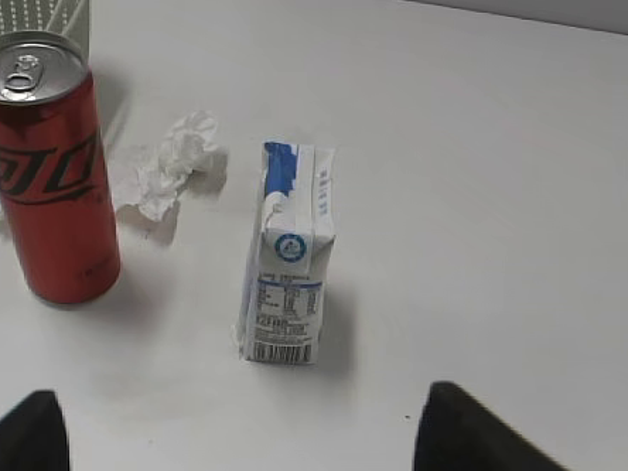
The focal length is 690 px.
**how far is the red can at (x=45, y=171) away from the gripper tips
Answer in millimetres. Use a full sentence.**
The distance separating the red can at (x=45, y=171) from the fingertips is 232 millimetres.

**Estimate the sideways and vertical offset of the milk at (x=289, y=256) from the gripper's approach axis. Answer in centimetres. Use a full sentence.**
Move the gripper 2.3 centimetres to the right and 3.8 centimetres down.

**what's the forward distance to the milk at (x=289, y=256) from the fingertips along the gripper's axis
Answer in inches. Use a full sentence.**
In the gripper's forward direction, the gap from the tips to the milk at (x=289, y=256) measures 7.5 inches.

